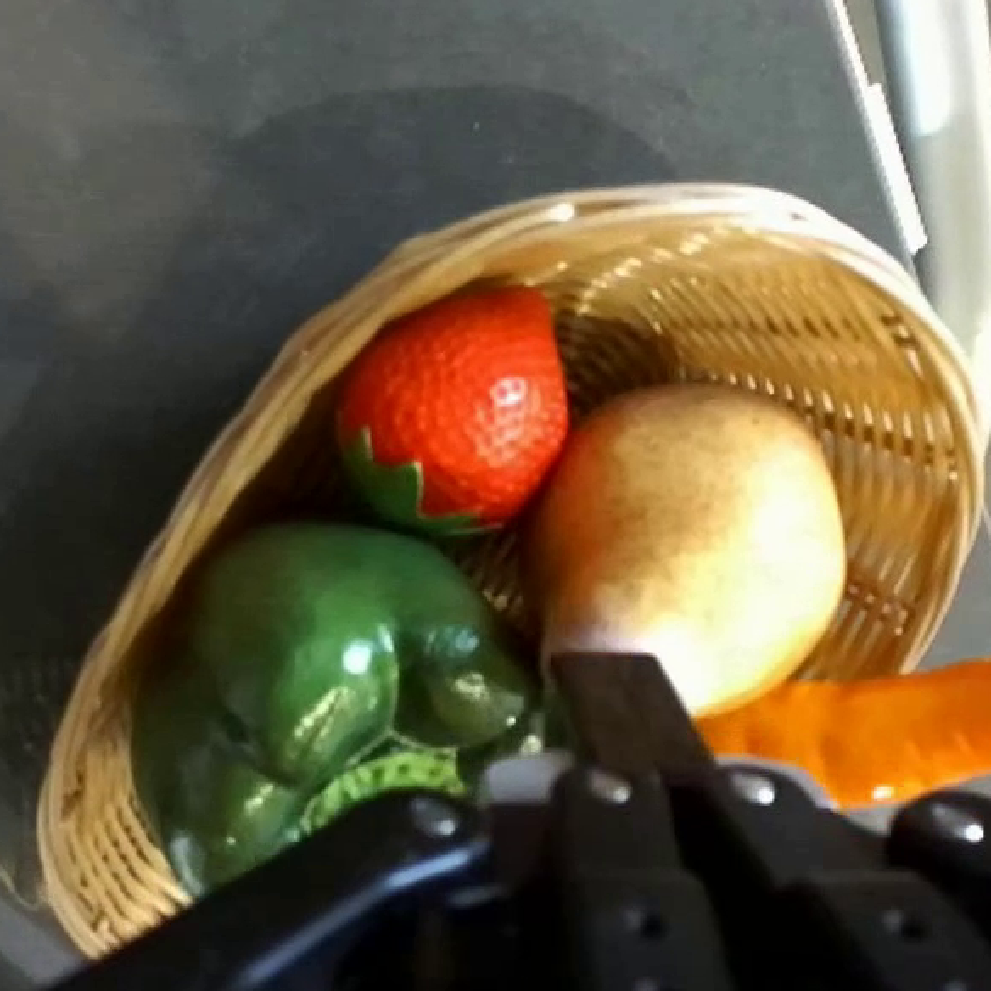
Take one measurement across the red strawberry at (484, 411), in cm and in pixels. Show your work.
Actual size ≈ 4.4 cm
Opposite edges: (336, 443), (568, 393)
Apparent size = √((568 − 336)² + (443 − 393)²) = 237 px
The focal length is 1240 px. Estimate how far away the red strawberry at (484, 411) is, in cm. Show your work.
Depth = focal length × actual size ÷ apparent size = 1240 × 4.4 ÷ 237 = 23.0 cm
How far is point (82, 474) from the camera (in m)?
0.273
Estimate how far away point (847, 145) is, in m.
0.249
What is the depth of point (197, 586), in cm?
23.9
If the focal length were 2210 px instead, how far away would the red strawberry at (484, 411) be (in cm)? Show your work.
Depth = focal length × actual size ÷ apparent size = 2210 × 4.4 ÷ 237 = 41.0 cm
